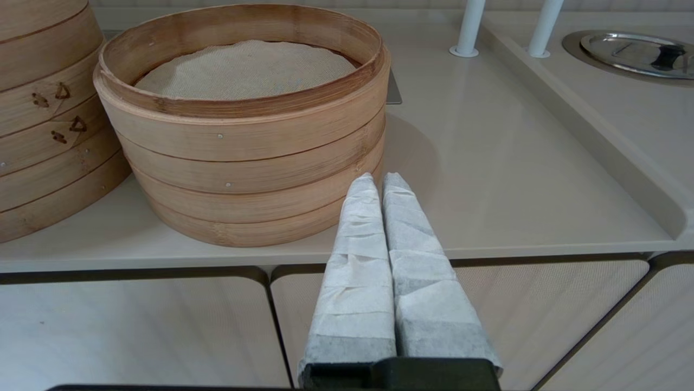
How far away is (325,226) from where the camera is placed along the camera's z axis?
334mm

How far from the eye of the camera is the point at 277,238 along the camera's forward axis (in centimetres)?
31.7
